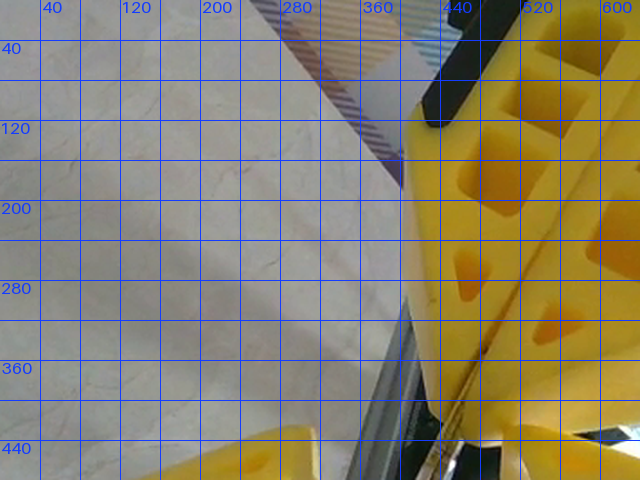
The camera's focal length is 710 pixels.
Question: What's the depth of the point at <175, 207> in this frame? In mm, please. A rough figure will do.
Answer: 447 millimeters

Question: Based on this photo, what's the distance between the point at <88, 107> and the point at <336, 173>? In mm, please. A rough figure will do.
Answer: 236 millimeters

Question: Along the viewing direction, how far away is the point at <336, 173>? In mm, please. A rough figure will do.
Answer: 612 millimeters

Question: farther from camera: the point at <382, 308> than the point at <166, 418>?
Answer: yep

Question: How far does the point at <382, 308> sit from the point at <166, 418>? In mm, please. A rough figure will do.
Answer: 236 millimeters

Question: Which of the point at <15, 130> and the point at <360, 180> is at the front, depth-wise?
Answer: the point at <15, 130>

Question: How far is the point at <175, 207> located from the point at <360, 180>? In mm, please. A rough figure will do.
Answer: 231 millimeters

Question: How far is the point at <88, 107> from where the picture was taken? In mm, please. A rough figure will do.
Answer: 432 millimeters

